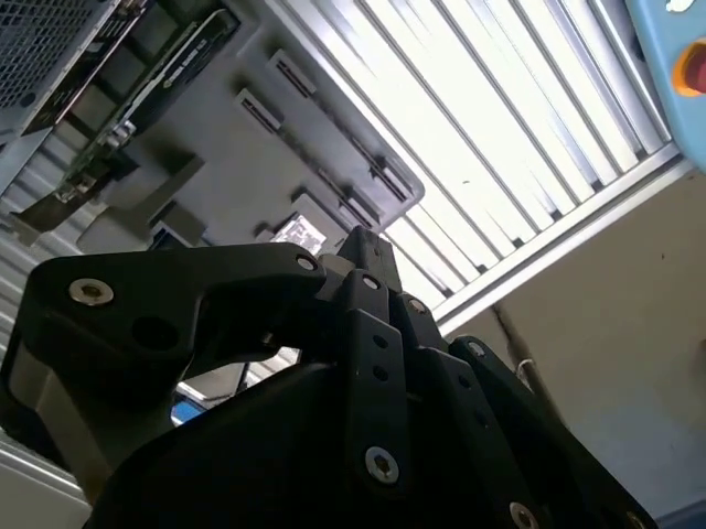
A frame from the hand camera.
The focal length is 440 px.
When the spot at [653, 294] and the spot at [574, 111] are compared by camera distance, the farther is the spot at [653, 294].
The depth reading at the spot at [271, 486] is 61 millimetres.
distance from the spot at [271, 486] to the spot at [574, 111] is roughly 368 millimetres
